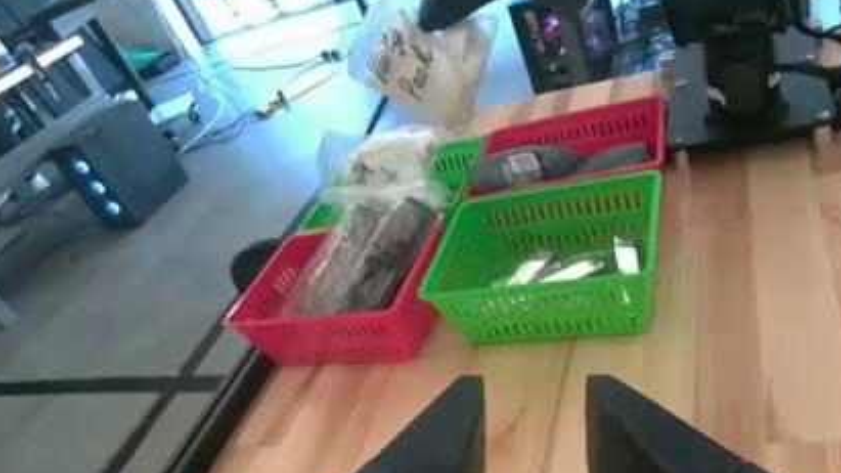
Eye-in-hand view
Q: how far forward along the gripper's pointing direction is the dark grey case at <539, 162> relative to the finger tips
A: Still 0.428 m.
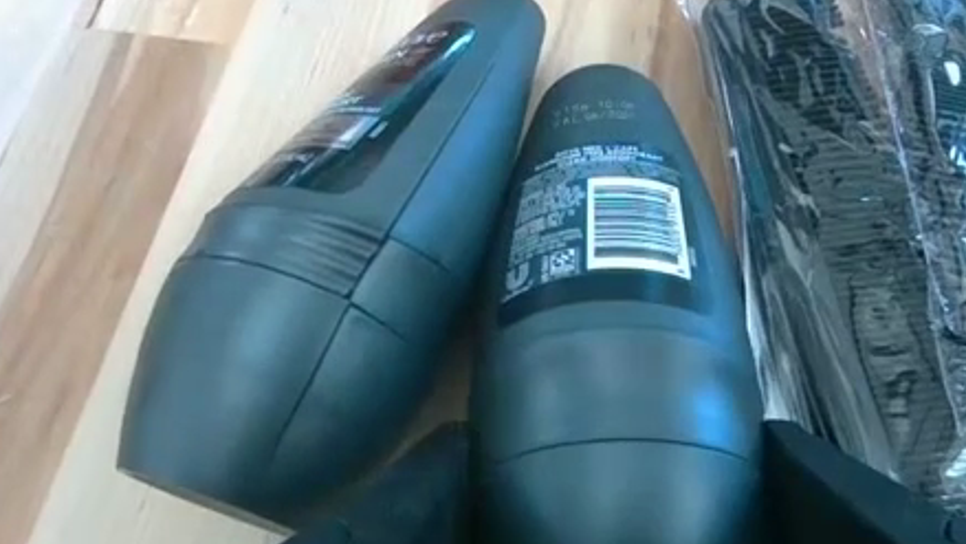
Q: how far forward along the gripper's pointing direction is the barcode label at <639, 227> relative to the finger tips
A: Still 0.010 m.
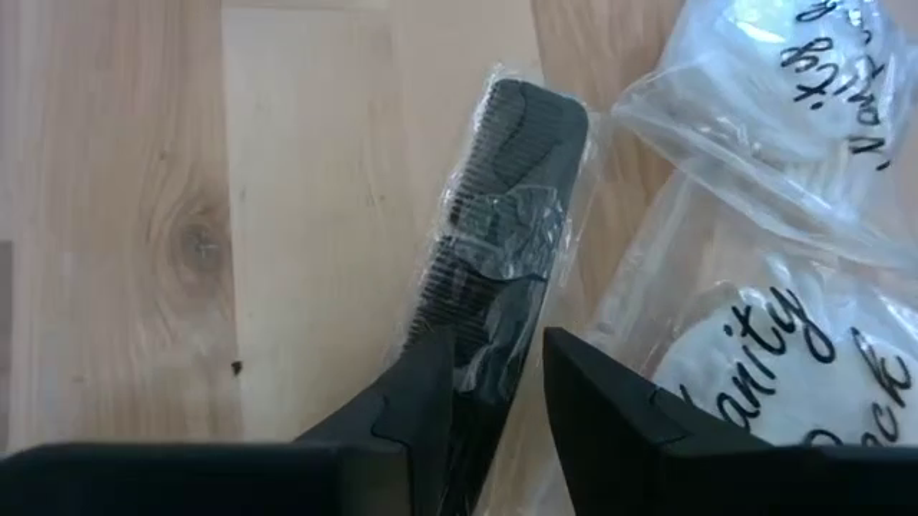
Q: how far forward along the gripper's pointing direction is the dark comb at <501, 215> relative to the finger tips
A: Still 0.021 m.
